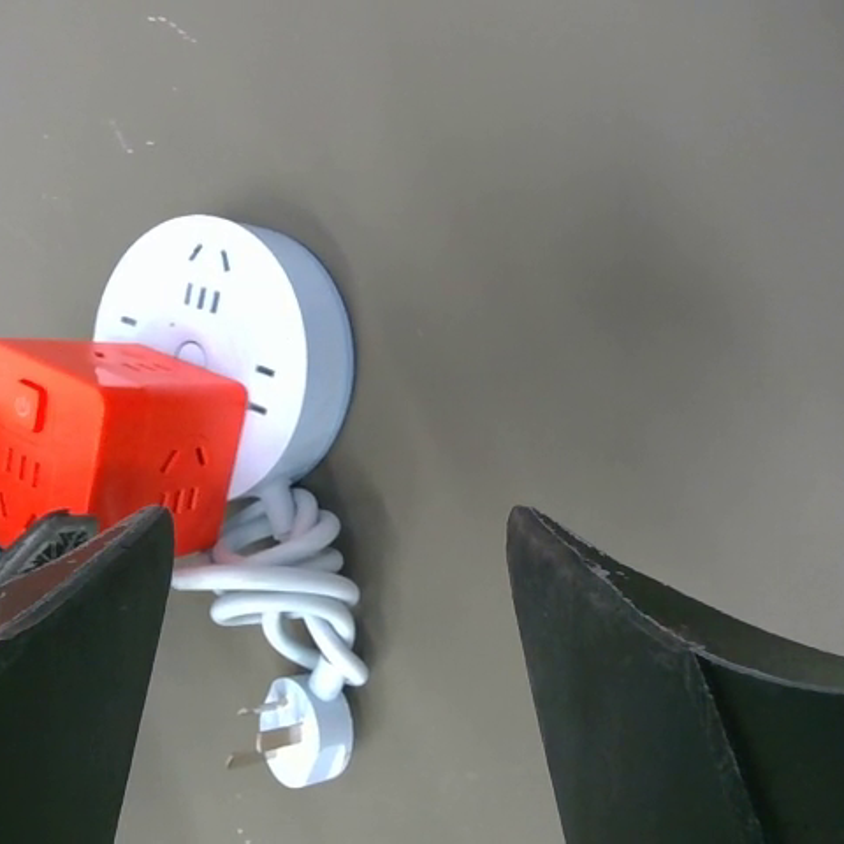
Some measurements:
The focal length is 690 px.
the round white socket at pixel (208, 291) left or right of hand: left
end effector to the round white socket at pixel (208, 291) axial: 10.5 cm
